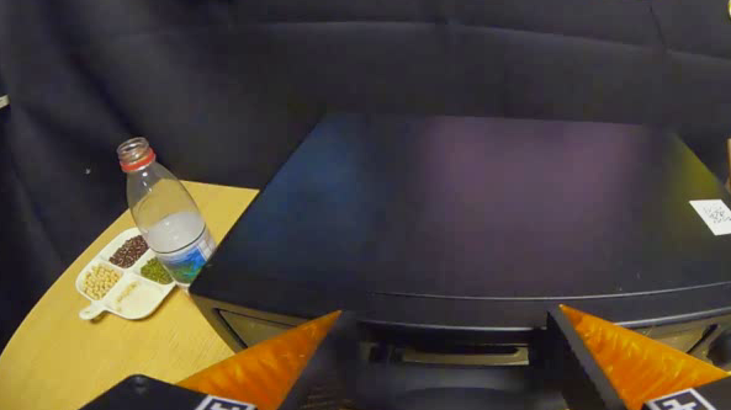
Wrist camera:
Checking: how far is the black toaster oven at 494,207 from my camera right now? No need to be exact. 22 centimeters
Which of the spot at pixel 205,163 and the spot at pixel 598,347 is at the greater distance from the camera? the spot at pixel 205,163
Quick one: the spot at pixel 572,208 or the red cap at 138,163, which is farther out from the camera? the red cap at 138,163
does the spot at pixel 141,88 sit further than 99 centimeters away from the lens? no
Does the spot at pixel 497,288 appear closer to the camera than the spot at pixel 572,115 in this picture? yes
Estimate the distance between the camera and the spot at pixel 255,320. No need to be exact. 18 centimeters
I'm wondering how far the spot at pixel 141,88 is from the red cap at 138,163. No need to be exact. 42 centimeters
